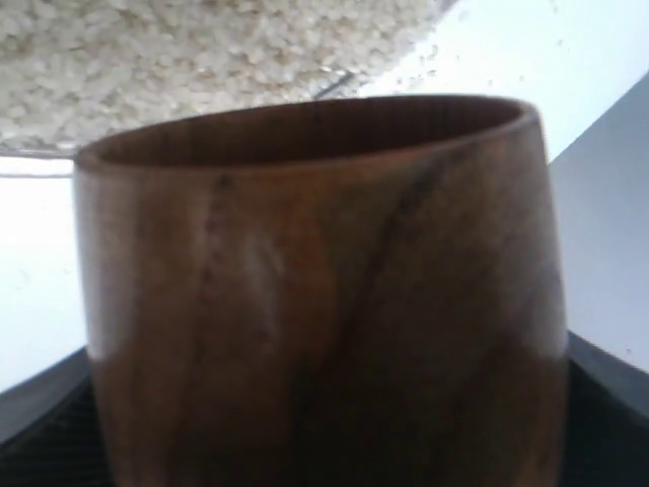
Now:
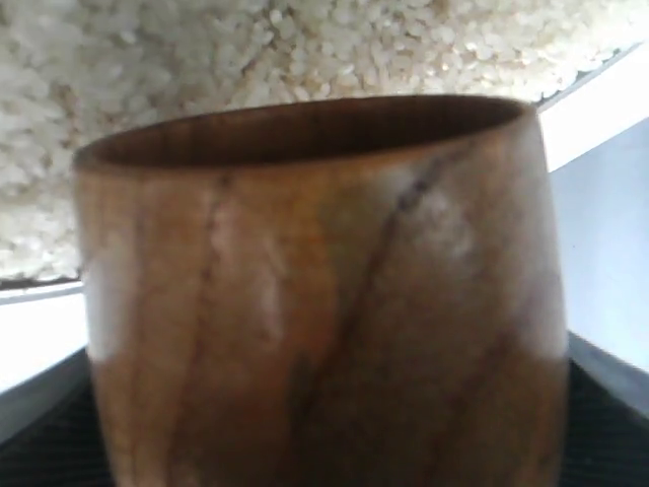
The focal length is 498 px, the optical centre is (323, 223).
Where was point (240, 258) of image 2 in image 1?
moved
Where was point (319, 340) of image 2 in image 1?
moved
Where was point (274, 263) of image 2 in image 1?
moved
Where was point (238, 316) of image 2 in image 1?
moved
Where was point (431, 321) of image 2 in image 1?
moved
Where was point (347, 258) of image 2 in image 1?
moved
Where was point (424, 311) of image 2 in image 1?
moved
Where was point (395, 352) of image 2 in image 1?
moved
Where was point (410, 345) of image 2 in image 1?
moved
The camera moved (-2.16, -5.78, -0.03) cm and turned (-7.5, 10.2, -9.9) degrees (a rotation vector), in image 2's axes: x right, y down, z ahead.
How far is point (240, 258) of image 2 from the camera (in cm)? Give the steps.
Same point in image 1: it moved, so can't triangulate
Depth ≈ 5.8 cm
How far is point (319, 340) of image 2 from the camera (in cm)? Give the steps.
Same point in image 1: it moved, so can't triangulate
Depth ≈ 6.0 cm
